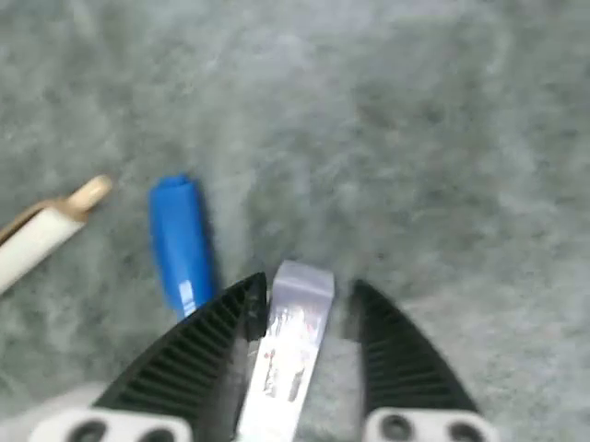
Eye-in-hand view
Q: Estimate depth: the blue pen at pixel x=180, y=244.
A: ~0.116 meters.
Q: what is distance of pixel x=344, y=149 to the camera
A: ~0.111 meters.
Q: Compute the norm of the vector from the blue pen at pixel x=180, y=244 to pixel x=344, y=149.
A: ~0.052 meters.
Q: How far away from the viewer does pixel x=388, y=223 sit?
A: ~0.114 meters.
